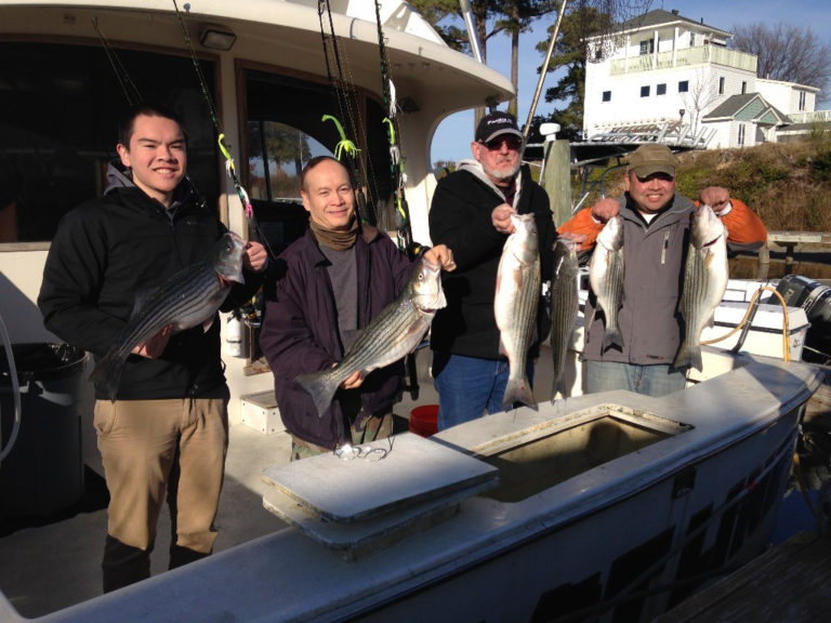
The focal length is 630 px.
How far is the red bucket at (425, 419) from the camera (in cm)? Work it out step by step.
Edge pixels: (423, 405), (423, 437)
Physical span ≈ 24.3 cm
Span in pixels = 437 - 405 = 32 px
Distance = focal length * physical span / span in pixels = 630 * 24.3 / 32 = 478.4 cm
